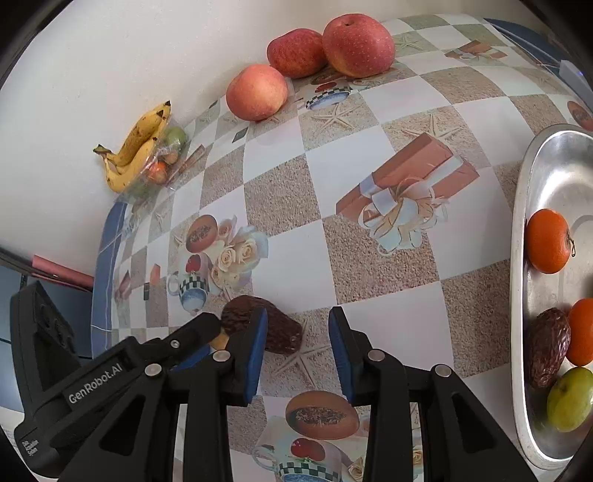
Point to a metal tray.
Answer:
[519,230]

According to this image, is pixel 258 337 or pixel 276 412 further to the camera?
pixel 276 412

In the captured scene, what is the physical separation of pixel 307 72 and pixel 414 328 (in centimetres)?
29.1

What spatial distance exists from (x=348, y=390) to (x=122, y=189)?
44.8cm

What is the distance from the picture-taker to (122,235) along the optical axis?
395 millimetres

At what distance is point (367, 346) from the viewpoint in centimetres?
8.1

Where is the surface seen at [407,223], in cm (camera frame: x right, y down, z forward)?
(7.0, -1.9, 12.9)

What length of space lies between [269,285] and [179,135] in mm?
327

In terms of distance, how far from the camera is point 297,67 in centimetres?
20.5

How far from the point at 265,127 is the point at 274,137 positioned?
0.035 meters

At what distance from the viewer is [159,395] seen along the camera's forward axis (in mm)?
53

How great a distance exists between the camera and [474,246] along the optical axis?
10.5 centimetres

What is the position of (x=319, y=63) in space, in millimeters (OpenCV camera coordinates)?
(29, -232, 202)

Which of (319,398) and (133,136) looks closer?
(319,398)

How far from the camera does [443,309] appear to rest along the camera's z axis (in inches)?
4.25

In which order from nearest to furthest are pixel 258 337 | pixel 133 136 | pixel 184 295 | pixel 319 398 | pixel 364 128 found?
pixel 258 337 → pixel 319 398 → pixel 364 128 → pixel 184 295 → pixel 133 136

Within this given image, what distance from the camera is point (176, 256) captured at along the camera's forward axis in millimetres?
242

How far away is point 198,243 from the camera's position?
0.226 m
